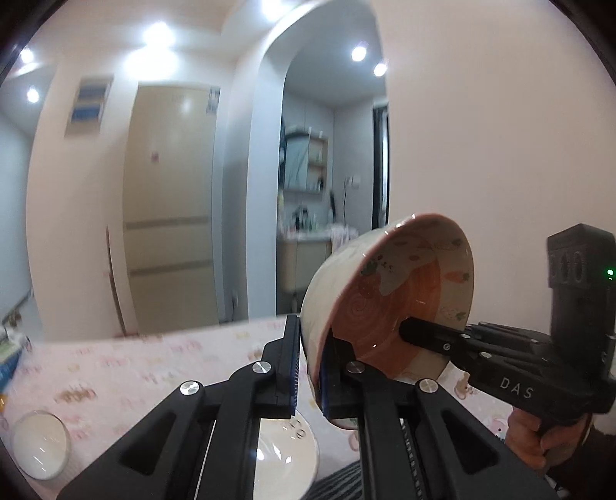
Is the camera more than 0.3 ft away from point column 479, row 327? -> yep
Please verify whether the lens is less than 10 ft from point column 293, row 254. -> yep
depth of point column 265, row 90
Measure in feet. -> 4.4 ft
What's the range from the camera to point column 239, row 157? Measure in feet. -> 4.9 ft
